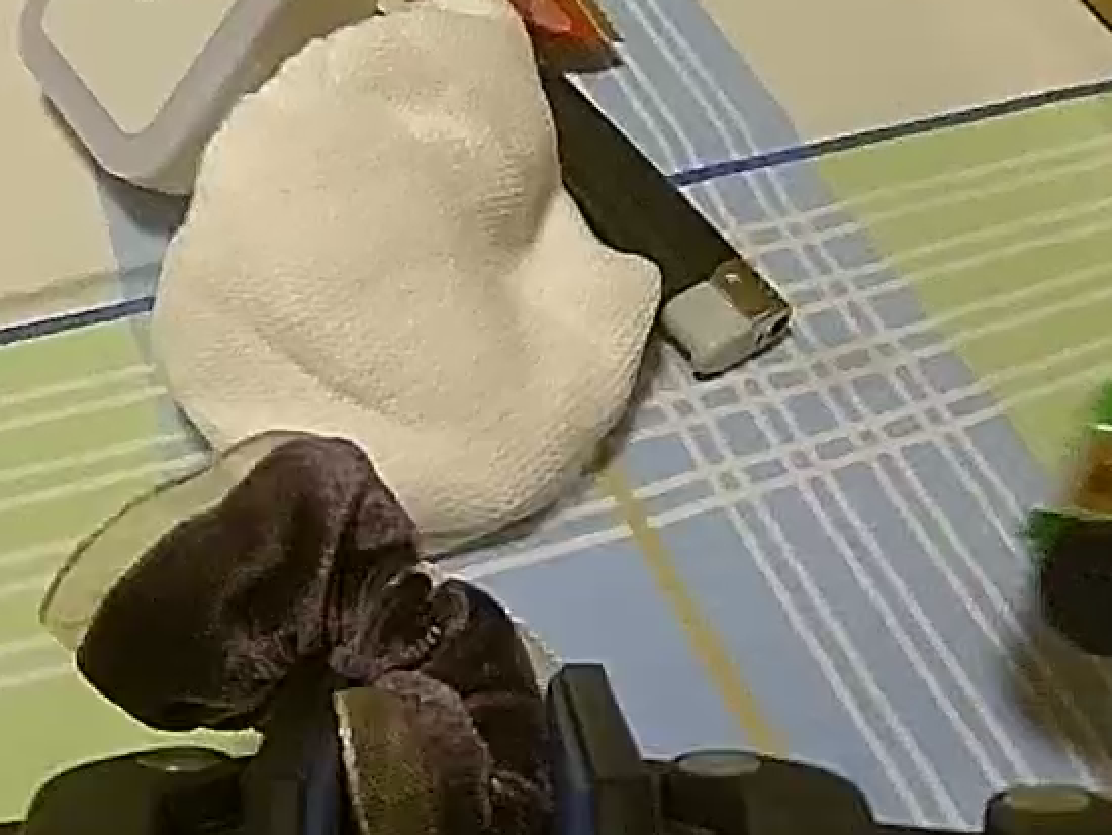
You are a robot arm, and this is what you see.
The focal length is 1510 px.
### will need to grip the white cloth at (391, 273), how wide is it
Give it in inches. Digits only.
3.0

